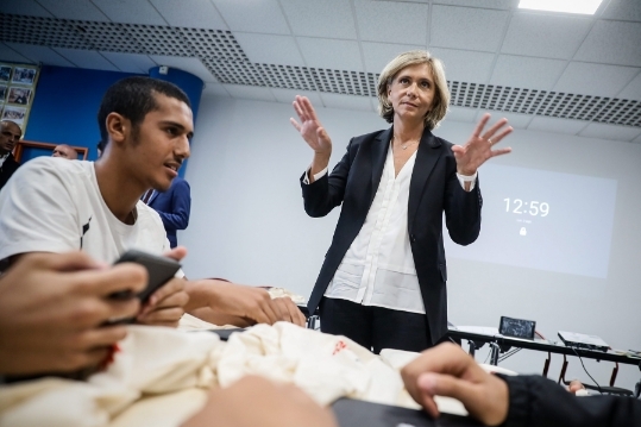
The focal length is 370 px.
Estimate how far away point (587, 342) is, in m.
2.763
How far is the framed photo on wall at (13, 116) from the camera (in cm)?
481.6
